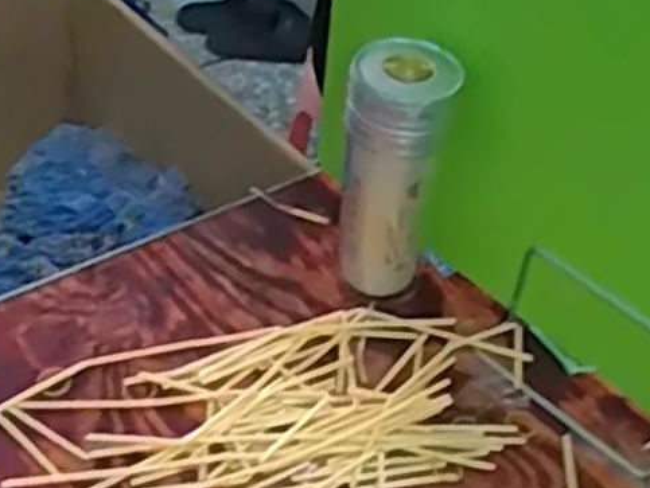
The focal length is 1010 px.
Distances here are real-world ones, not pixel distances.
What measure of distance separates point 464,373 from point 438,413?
0.045 metres

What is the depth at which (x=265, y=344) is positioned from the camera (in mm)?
692

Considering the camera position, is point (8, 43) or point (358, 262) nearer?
point (358, 262)

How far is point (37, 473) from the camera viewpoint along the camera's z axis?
62.3 centimetres

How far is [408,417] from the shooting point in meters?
0.648

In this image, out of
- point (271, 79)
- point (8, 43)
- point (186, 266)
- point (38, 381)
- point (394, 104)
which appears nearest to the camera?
point (394, 104)

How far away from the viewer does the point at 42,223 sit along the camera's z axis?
1.185 metres

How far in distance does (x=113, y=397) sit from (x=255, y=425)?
9.6 cm

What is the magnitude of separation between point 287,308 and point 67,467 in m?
0.188

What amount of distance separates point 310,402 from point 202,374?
3.03 inches

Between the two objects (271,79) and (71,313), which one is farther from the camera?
(271,79)

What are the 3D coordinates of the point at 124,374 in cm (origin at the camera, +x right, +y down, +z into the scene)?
(-13.2, 8.6, 67.9)

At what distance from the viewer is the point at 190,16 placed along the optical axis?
2133 mm

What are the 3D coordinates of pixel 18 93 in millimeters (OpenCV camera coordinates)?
(-365, -180, 1250)

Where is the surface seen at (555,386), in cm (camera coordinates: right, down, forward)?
(15.8, 9.8, 68.6)

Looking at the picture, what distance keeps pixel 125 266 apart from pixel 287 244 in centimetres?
12.2

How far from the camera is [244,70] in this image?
2050 mm

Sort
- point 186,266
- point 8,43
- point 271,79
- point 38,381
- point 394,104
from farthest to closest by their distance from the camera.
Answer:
point 271,79, point 8,43, point 186,266, point 38,381, point 394,104

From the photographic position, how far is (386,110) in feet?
1.991

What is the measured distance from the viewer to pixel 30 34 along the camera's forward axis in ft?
3.930

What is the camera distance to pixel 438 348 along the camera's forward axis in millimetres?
702

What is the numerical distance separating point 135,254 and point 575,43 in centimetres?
40.1
